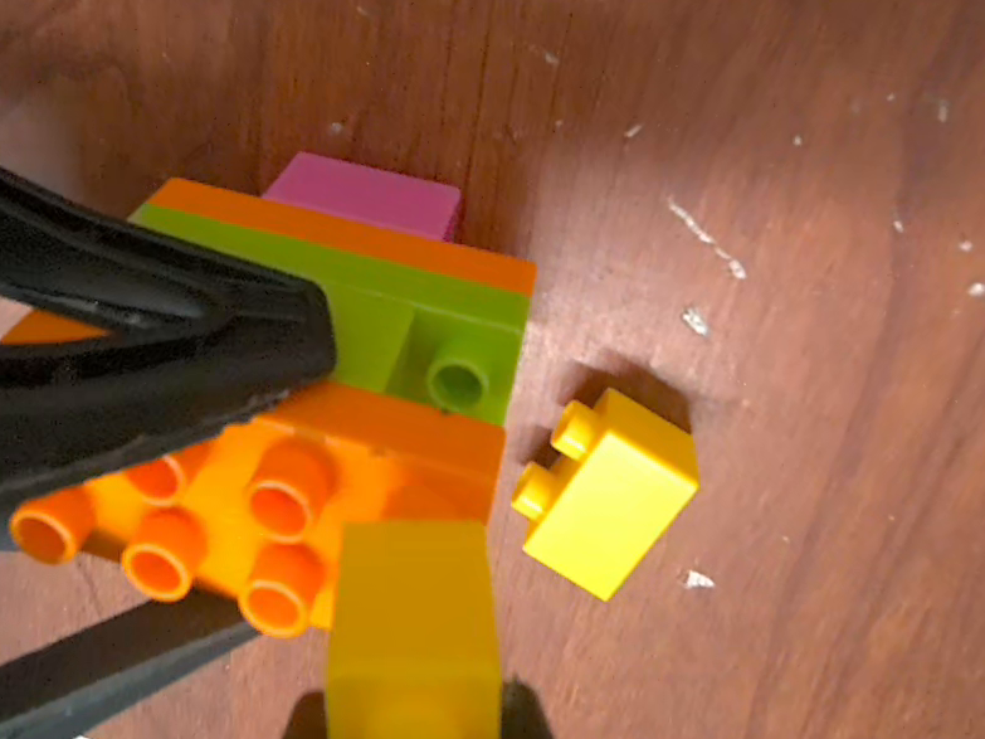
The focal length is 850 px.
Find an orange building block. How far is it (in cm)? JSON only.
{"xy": [235, 513], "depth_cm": 11.3}
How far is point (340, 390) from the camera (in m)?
0.112
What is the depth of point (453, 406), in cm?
11.8
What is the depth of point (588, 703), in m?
0.195
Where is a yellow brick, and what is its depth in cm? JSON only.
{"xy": [605, 502], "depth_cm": 15.8}
